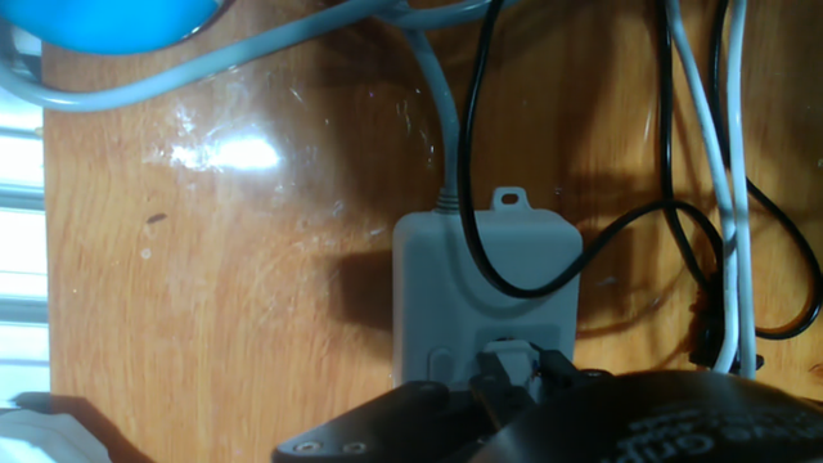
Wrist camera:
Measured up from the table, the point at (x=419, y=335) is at 6.1 cm.
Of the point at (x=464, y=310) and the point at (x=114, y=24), the point at (x=464, y=310) is higher.
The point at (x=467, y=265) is 6.0 cm above the table.
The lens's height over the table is 23.2 cm.
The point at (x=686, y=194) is 0.0 cm above the table.
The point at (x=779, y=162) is 0.0 cm above the table.
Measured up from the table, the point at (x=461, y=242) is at 5.9 cm.
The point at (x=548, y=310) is 5.9 cm above the table.
